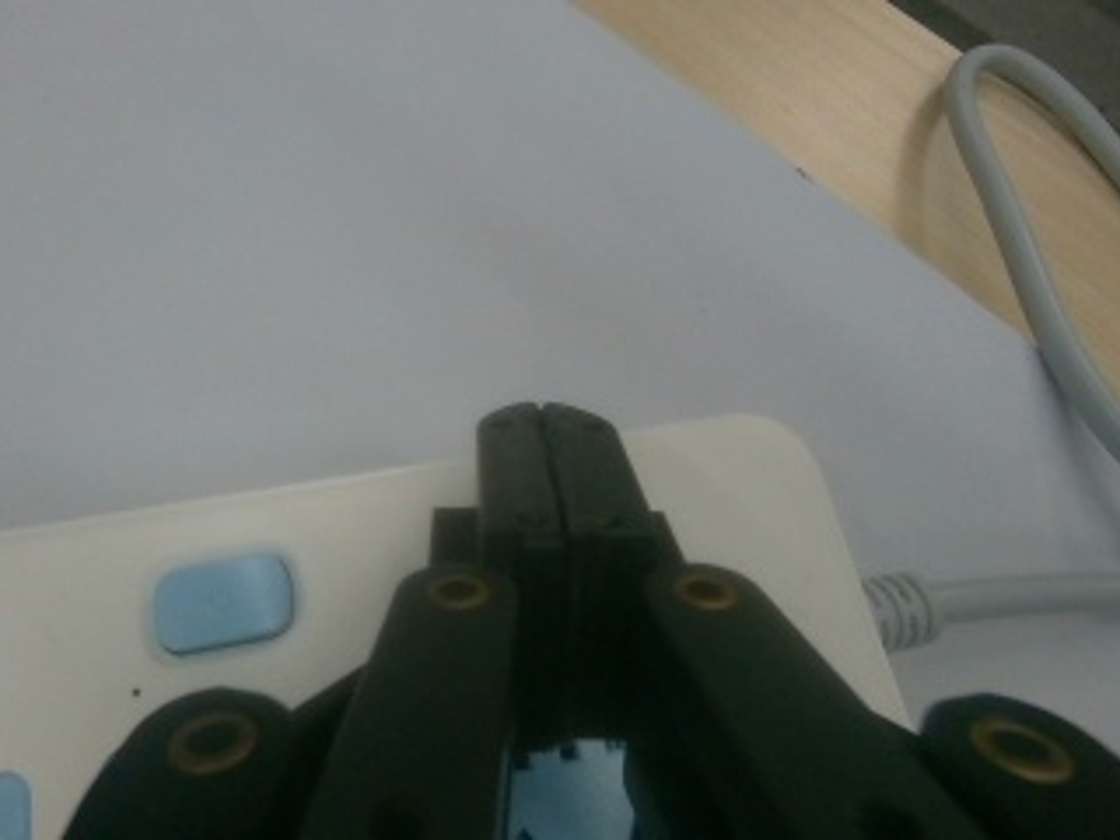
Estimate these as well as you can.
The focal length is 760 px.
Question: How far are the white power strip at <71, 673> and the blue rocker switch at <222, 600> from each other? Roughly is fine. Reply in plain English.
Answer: ~21mm

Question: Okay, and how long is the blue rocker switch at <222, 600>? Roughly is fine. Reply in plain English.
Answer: Best guess, 18mm.

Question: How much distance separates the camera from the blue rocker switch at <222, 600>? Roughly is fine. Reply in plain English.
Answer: It's 102mm away.

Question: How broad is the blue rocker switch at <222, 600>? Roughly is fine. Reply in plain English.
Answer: The blue rocker switch at <222, 600>: about 11mm.

